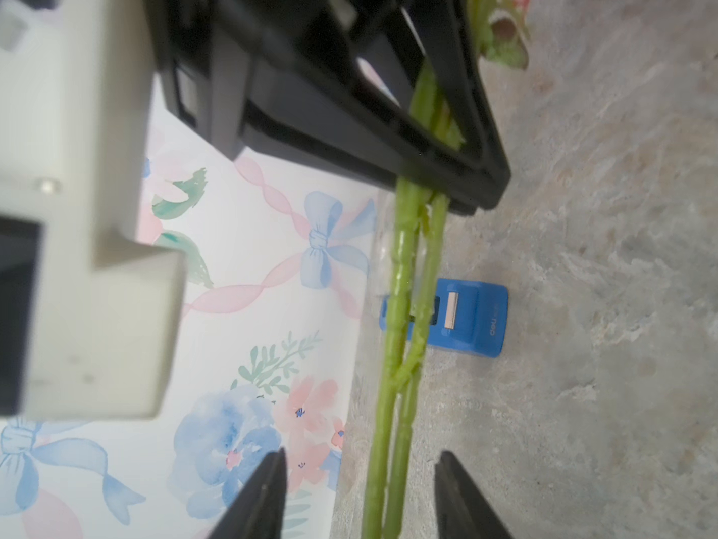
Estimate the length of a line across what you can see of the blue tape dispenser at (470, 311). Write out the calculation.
Real span ≈ 4.9 cm
Opposite edges: (463, 352), (475, 282)
Apparent span = √((475 − 463)² + (352 − 282)²) = 71 px
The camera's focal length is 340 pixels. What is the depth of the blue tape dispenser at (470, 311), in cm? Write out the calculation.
Distance from the camera = focal length × real span / apparent span = 340 × 4.9 / 71 = 23.5 cm
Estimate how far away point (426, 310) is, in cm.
10.0
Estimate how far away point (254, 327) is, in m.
0.473
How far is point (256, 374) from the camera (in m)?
0.467
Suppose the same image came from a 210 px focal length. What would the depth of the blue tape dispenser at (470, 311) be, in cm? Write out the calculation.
Distance from the camera = focal length × real span / apparent span = 210 × 4.9 / 71 = 14.5 cm
